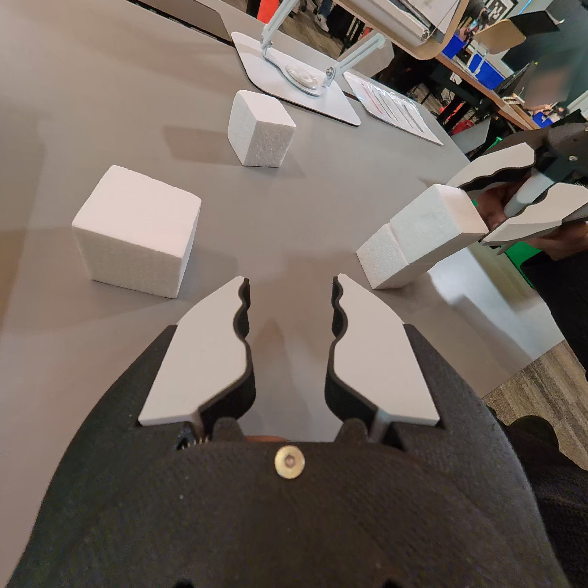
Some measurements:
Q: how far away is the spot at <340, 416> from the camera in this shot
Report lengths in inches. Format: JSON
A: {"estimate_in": 3.0}
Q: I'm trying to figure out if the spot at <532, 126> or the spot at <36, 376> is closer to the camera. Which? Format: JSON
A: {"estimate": "spot at <36, 376>"}
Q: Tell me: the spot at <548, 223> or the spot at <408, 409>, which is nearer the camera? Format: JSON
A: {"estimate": "spot at <408, 409>"}
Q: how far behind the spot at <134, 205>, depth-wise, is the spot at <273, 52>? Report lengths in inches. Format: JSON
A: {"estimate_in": 12.3}
